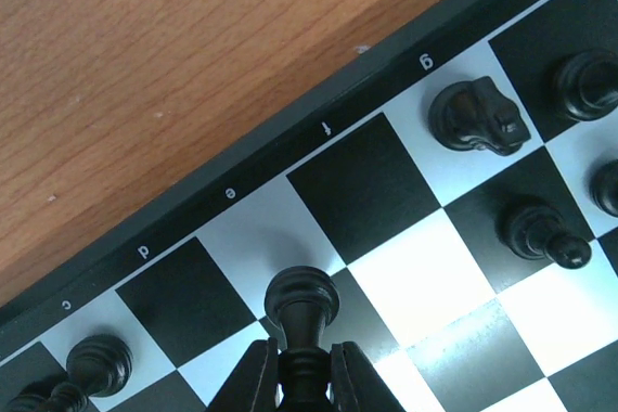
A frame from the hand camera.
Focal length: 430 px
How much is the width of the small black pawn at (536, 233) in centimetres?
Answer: 1.3 cm.
